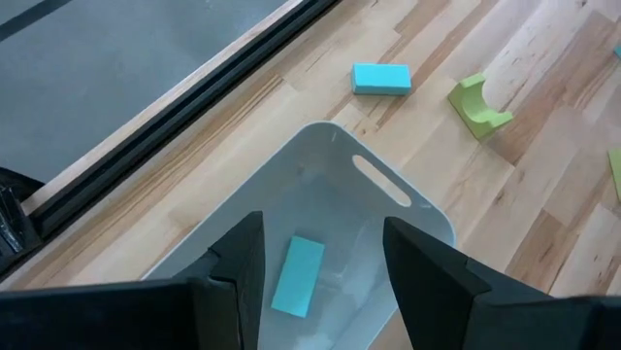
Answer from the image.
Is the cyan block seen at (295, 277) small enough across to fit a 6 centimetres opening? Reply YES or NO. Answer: YES
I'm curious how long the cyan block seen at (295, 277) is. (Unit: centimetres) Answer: It measures roughly 6.2 centimetres.
